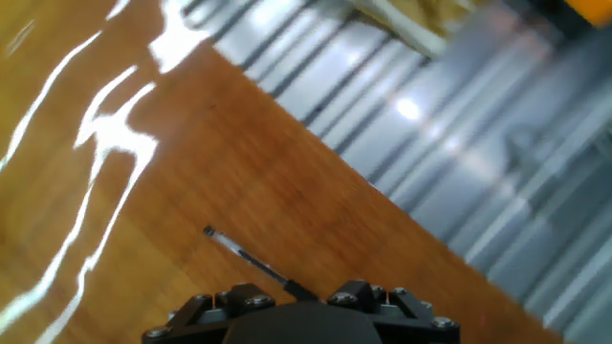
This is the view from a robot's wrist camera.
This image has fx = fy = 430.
Let me know the depth of the surface at (9,21).

41.4 cm or so.

Along the viewing direction, how far away is the surface at (521,274)?

About 38.0 cm.

how far away is the surface at (62,61) from the camera in this shot

Depth: 40.9 cm.

How far from the camera would you say the surface at (24,276) is?

The depth is 39.4 cm.

Compute the norm of the vector from the surface at (9,21) to the surface at (307,265).

About 36.7 cm.

